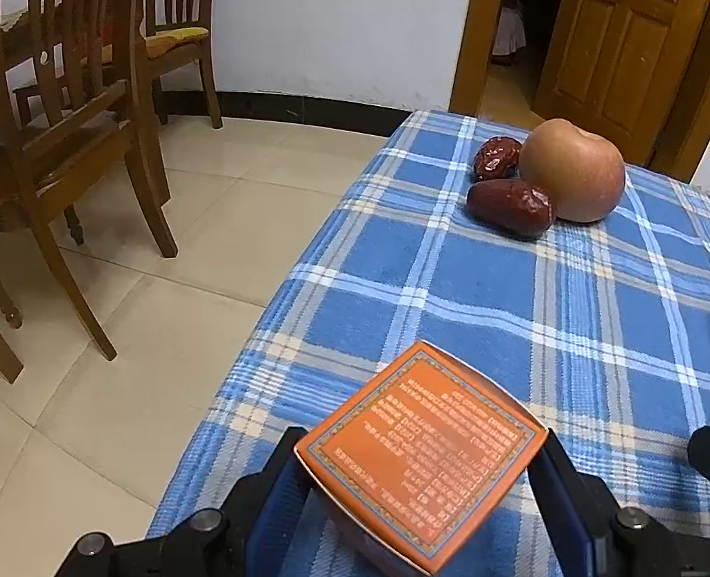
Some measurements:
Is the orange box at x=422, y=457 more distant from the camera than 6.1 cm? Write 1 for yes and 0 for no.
1

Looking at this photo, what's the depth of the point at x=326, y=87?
about 156 cm

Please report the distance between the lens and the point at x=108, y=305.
about 97 cm

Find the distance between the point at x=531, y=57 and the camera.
about 289 cm

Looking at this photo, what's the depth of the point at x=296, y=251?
about 112 cm

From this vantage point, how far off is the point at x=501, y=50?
about 272 cm

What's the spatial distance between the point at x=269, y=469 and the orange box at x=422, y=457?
about 4 cm

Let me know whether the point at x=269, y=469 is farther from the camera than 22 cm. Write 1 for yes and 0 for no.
0

